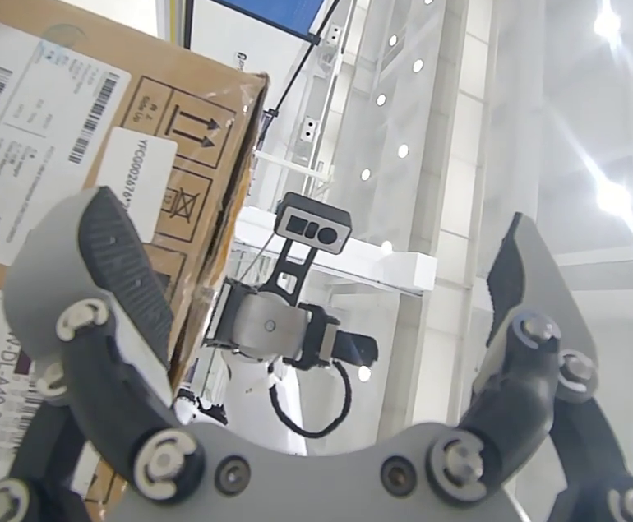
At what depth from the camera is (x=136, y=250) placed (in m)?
0.105

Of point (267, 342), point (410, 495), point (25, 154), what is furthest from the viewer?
point (267, 342)

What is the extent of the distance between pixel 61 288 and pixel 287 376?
35.1cm

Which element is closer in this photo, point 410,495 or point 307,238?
point 410,495

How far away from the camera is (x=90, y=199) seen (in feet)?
0.311

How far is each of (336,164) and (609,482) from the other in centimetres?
681.8

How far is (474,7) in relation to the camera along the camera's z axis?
5.245 metres

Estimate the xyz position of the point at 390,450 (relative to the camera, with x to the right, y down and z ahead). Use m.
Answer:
(0.012, 0.031, 0.069)

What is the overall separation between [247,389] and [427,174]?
5.841m

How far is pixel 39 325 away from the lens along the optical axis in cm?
8.2

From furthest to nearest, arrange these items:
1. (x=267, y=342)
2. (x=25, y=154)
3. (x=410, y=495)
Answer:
1. (x=267, y=342)
2. (x=25, y=154)
3. (x=410, y=495)

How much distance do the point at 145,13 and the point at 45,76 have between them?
366mm

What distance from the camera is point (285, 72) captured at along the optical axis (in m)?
3.317

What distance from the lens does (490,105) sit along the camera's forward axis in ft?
17.948

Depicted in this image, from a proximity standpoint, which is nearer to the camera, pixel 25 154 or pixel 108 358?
pixel 108 358

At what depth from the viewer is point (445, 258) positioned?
5.479 meters

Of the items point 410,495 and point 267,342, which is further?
point 267,342

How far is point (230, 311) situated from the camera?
308 millimetres

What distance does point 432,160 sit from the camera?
5791 mm

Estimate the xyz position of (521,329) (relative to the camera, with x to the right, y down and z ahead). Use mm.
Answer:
(43, 14, 85)

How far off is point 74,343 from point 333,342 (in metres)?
0.236

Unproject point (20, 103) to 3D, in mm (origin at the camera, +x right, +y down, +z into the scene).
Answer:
(-122, -64, 149)
